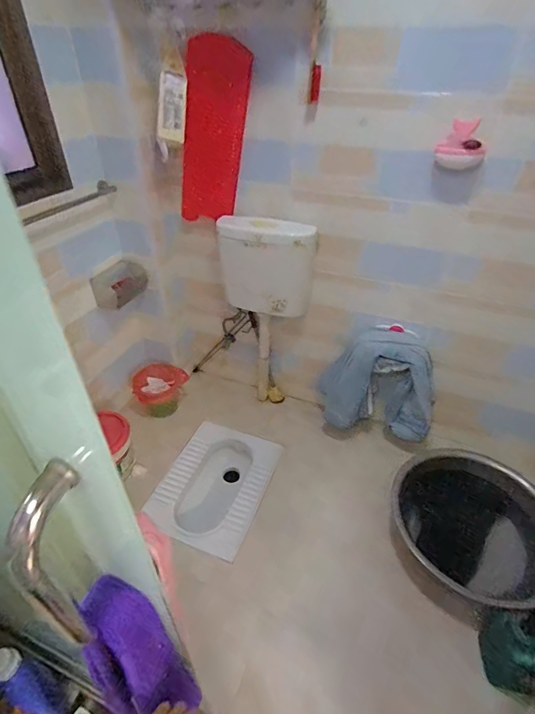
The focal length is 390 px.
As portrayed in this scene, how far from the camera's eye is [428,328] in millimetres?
1577

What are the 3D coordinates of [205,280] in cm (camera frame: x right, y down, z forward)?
(-28.2, -34.8, 176.5)

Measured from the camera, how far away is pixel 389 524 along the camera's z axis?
1541 millimetres

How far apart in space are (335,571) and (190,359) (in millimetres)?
1119

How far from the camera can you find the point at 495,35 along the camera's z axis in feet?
3.488

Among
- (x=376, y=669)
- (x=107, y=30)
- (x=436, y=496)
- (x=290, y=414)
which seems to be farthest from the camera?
(x=290, y=414)

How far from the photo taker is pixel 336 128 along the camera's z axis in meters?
1.270

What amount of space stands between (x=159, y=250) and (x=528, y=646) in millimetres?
1828

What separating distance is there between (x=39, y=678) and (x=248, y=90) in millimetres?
1714

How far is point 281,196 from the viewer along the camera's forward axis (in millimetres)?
1421

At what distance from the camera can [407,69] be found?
1155 millimetres

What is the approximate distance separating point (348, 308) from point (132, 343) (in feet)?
3.245

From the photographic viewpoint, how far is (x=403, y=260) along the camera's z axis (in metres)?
1.516

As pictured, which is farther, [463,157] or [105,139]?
[105,139]

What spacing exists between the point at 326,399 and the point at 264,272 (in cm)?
66.8

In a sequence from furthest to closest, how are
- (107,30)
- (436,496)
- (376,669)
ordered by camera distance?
(436,496) > (376,669) > (107,30)

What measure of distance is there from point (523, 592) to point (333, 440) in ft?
2.796

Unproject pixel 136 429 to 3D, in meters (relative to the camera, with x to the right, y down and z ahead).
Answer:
(-0.629, 0.349, 1.852)

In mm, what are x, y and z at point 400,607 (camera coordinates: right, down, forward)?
(471, 886, 1368)

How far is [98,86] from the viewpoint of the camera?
1219 mm

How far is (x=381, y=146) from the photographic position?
1301 mm

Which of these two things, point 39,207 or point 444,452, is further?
point 444,452

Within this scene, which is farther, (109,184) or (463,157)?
(109,184)
